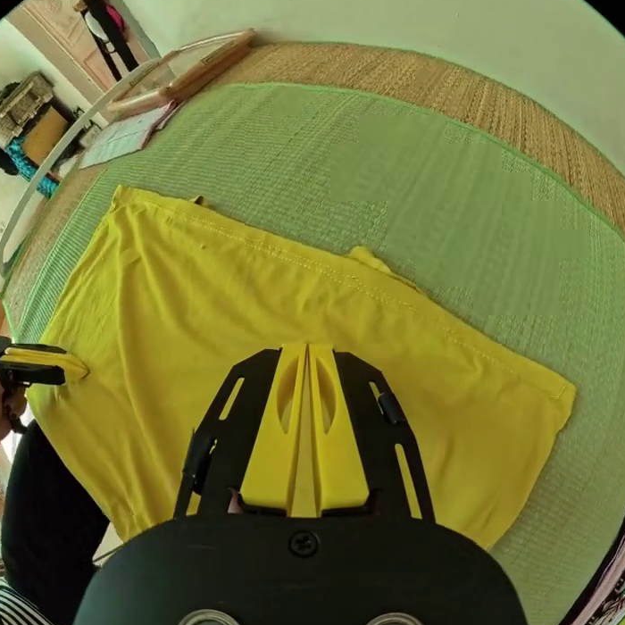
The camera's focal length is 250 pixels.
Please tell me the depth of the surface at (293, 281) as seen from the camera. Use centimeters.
30.4

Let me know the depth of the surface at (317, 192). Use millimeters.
353

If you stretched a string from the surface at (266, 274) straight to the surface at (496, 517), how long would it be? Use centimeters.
40.5

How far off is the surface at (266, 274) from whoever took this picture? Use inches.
12.4

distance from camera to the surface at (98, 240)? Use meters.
0.416

